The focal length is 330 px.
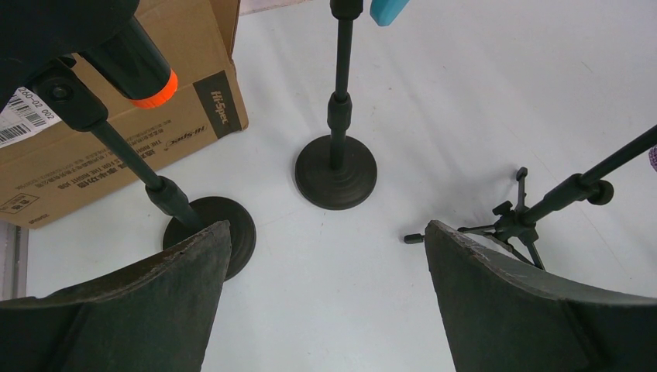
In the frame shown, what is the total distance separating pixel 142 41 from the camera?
0.174 meters

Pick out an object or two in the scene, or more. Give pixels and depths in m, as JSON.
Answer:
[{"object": "round-base stand", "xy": [338, 173], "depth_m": 0.431}, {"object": "tripod stand", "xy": [527, 214], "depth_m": 0.337}]

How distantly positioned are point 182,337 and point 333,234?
1.036ft

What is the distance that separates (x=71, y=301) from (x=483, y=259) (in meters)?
0.100

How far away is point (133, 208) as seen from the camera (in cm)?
42.4

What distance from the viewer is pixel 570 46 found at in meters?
0.572

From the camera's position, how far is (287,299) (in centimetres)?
37.7

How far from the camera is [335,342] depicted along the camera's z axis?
35.9 centimetres

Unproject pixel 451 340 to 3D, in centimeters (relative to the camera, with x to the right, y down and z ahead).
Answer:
(4.3, 5.5, 11.9)

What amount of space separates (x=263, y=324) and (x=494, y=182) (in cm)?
34.5

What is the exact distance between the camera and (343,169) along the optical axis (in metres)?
0.434

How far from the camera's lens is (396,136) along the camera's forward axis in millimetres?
481

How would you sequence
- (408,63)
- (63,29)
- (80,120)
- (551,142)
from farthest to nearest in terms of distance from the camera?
(408,63) → (551,142) → (80,120) → (63,29)

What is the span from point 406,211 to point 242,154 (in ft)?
0.771

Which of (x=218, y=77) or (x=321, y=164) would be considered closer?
(x=218, y=77)

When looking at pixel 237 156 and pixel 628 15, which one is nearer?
pixel 237 156

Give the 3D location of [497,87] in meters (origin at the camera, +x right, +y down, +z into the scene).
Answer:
(0.264, -0.156, 0.526)

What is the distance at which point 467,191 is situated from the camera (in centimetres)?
44.3
